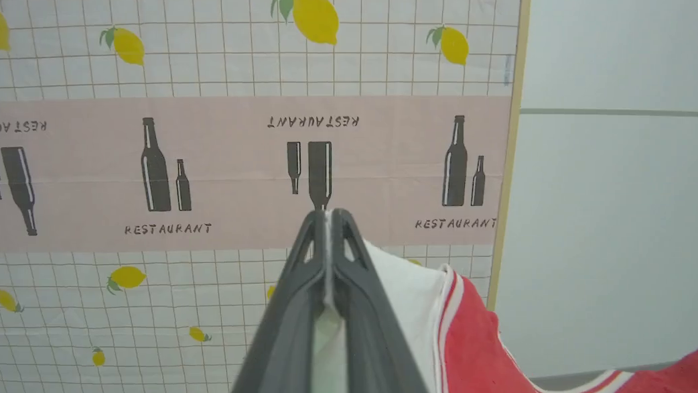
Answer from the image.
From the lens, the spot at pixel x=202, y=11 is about 53.9cm away.
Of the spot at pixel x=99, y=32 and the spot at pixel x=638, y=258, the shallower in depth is the spot at pixel x=99, y=32.
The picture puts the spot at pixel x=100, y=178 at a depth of 57.6cm.
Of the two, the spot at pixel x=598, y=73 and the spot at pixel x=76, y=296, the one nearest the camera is the spot at pixel x=76, y=296.
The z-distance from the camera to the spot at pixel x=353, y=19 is 58.4cm.
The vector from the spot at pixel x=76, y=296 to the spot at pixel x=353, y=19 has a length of 79.1cm.
